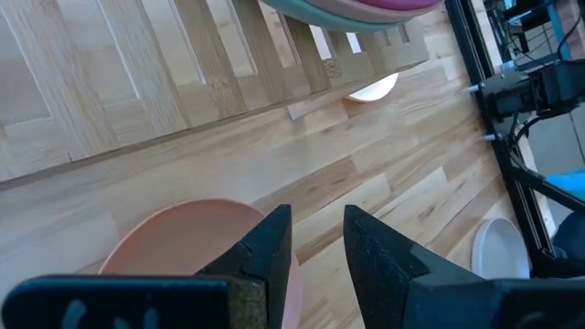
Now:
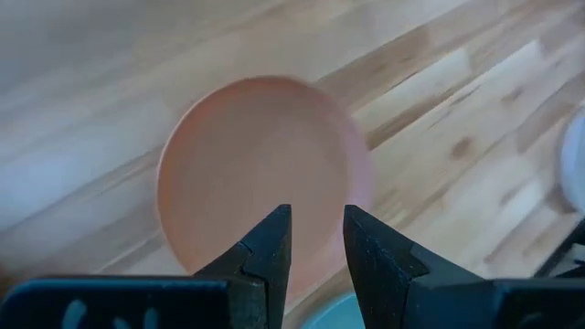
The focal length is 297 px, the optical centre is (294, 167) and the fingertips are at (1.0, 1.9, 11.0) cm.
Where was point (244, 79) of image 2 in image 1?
[191, 201]
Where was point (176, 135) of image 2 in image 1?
[123, 246]
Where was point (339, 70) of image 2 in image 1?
[274, 193]
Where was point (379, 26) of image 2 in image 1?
[312, 157]
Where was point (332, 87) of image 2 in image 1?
[268, 207]
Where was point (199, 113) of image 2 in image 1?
[147, 229]
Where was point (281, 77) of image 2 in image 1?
[222, 199]
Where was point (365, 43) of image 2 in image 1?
[298, 171]
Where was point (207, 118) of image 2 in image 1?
[150, 235]
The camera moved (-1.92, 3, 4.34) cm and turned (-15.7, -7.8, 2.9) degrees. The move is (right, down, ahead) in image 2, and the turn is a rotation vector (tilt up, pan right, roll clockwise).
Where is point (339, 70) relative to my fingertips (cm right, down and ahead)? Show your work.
Same point in image 1: (274, 193)
Lens distortion: small
Corrected for the turn = (274, 193) rotated by (15.7, 7.8, -2.9) degrees = (314, 111)
Parallax in y = 111 − 70 = 41 px
Pixels from centre = 111 − 167 = -56 px
Depth = (focal length × move down − pixels from centre × move ahead) ÷ parallax = (297 × 3 − (-56) × 4.34) ÷ 41 = (891 − (-243.04)) ÷ 41 = 1134.04 ÷ 41 = 27.7 cm
Right of the camera = (x − centre x) × depth ÷ focal length = (339 − 294) × 27.7 ÷ 297 = 4.2 cm
Down from the camera = (y − centre y) × depth ÷ focal length = (70 − 167) × 27.7 ÷ 297 = -9.0 cm
From the fingertips = (right, down, depth) − fingertips = (4.2, -9.0, 27.7) − (1.0, 1.9, 11.0) = (3.2, -10.9, 16.7) cm
Is that point where the fingertips would close? no
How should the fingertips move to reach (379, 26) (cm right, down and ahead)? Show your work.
Same point in image 1: (312, 157)
Lens distortion: small
Corrected for the turn = (312, 157) rotated by (15.7, 7.8, -2.9) degrees = (353, 69)
Parallax in y = 69 − 26 = 43 px
Pixels from centre = 69 − 167 = -98 px
Depth = (focal length × move down − pixels from centre × move ahead) ÷ parallax = (297 × 3 − (-98) × 4.34) ÷ 43 = (891 − (-425.32)) ÷ 43 = 1316.32 ÷ 43 = 30.6 cm
Right of the camera ≈ 8.9 cm
Down from the camera ≈ -14.7 cm
From the fingertips = (right, down, depth) − fingertips = (8.9, -14.7, 30.6) − (1.0, 1.9, 11.0) = (7.9, -16.6, 19.6) cm
Is that point where the fingertips would close? no
